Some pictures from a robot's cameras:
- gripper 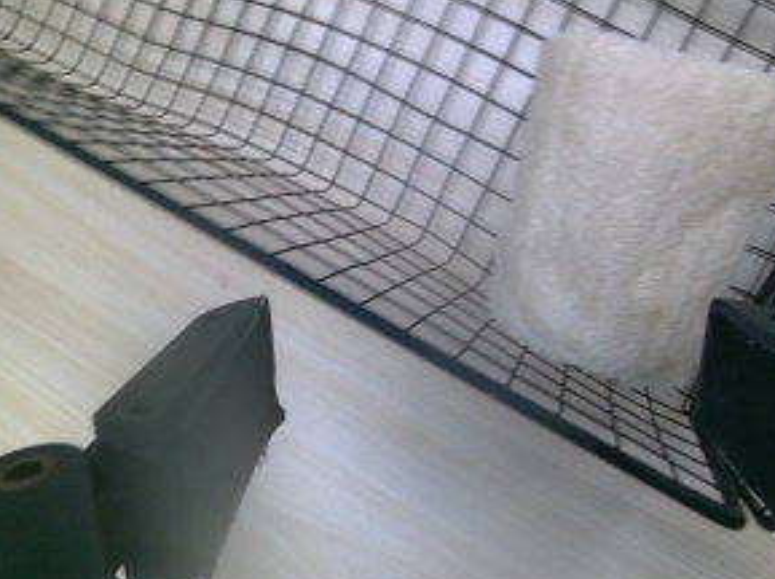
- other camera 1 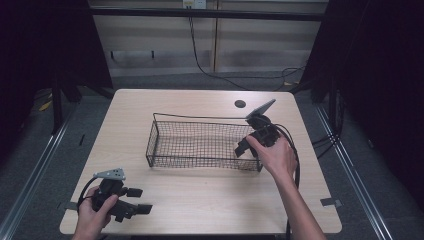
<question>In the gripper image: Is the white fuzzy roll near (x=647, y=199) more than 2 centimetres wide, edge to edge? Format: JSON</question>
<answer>{"estimate": true}</answer>
